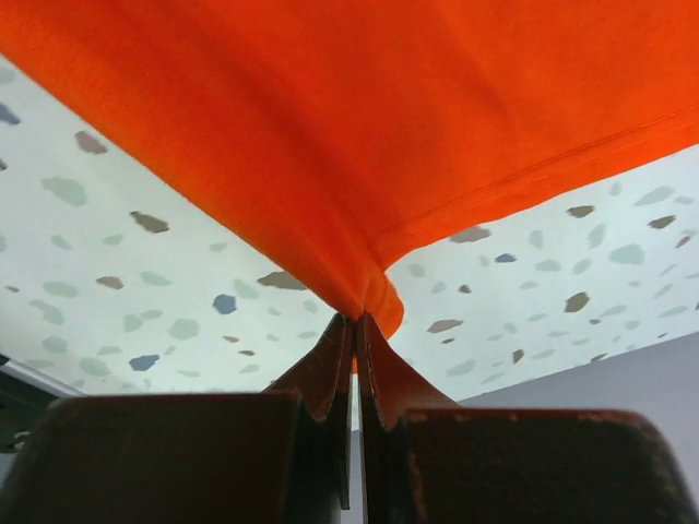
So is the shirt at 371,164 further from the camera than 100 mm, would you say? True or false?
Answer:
True.
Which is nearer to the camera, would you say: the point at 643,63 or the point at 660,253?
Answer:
The point at 643,63 is the nearer one.
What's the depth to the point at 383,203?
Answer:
Looks like 179 mm.
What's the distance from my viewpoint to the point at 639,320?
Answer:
279 mm, roughly.
